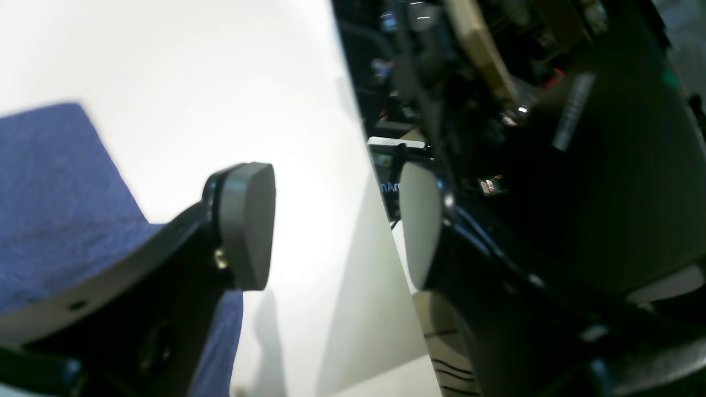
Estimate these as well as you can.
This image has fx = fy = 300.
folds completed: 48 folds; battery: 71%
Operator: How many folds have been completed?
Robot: 48 folds have been completed.
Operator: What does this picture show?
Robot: A robot gripper's two dark fingers are held open above a white surface with a piece of blue fabric on it.
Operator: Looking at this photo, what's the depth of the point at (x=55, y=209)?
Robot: 20.7 centimeters
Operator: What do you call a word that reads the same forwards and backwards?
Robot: A palindrome
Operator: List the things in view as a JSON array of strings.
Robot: ["gripper fingers", "blue fabric", "white surface", "large black object", "dark equipment", "cables"]
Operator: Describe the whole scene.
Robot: Two dark gripper fingers reach in from the bottom of the view over a white tabletop, with blue fabric lying on the left. Beyond the table's edge on the right is a cluttered, blurry area with dark equipment and a large black object. Some dark cables can be seen near the bottom right.
